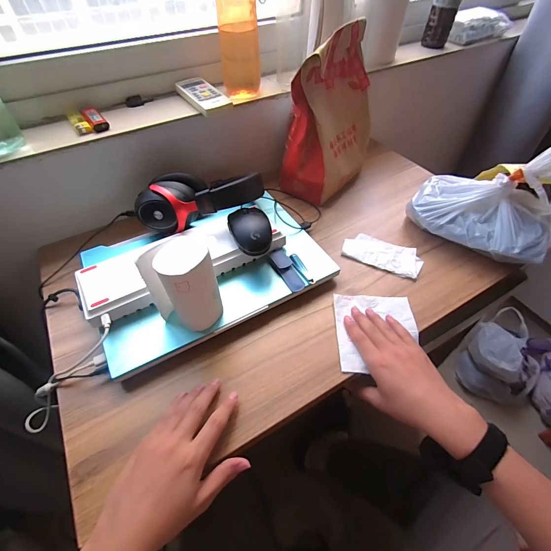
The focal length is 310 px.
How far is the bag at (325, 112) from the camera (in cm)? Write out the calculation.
Opposite edges: (341, 27), (319, 206)
Actual size ≈ 34.9 cm
Size in the image = √((341 − 319)² + (206 − 27)²) = 180 px
Distance from the camera = focal length × actual size ÷ size in the image = 310 × 34.9 ÷ 180 = 60.1 cm
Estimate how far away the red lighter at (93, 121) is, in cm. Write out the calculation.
Opposite edges: (86, 107), (104, 131)
Actual size ≈ 5.1 cm
Size in the image = √((104 − 86)² + (131 − 107)²) = 30 px
Distance from the camera = focal length × actual size ÷ size in the image = 310 × 5.1 ÷ 30 = 52.7 cm
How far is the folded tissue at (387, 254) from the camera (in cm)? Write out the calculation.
Opposite edges: (342, 244), (422, 266)
Actual size ≈ 14.4 cm
Size in the image = √((422 − 342)² + (266 − 244)²) = 83 px
Distance from the camera = focal length × actual size ÷ size in the image = 310 × 14.4 ÷ 83 = 53.8 cm
